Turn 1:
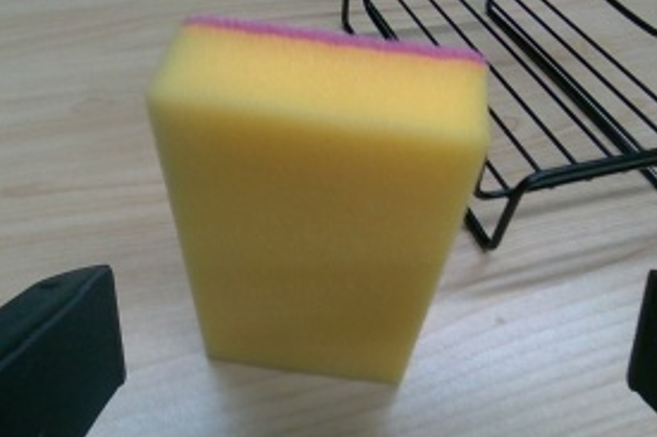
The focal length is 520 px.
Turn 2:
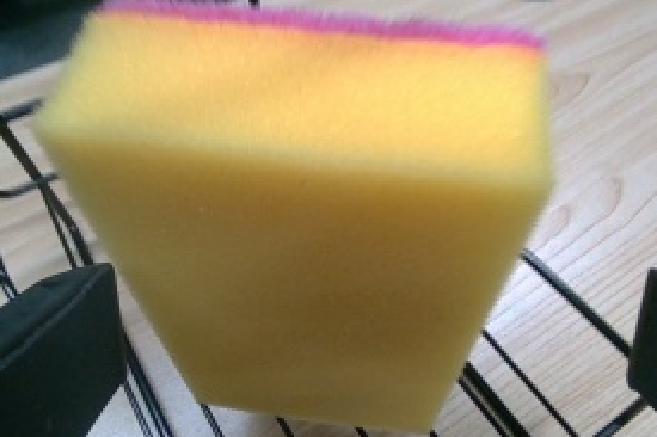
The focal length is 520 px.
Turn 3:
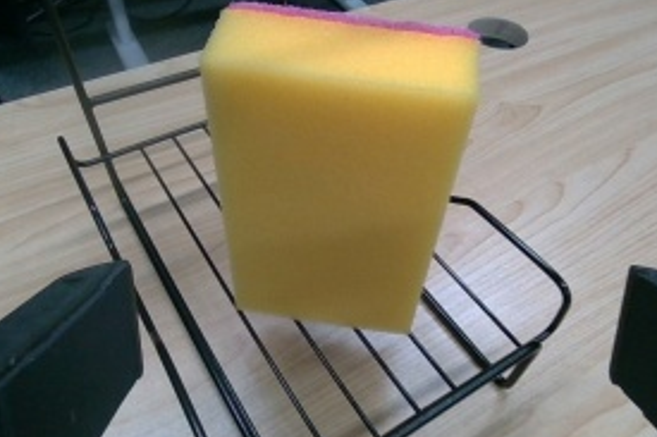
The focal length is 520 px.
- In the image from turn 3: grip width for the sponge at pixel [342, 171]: 6.7 centimeters
